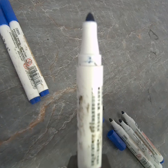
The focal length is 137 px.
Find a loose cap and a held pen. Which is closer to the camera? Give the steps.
Loose cap: pixel (116, 140), depth ≈ 21.8 cm
Held pen: pixel (89, 114), depth ≈ 6.3 cm
Depths: 6.3 < 21.8
Closer: held pen
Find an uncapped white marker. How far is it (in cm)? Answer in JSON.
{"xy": [89, 93], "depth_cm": 6.2}
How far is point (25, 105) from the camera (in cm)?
17.5
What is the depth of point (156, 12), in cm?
46.4
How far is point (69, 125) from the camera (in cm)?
19.8
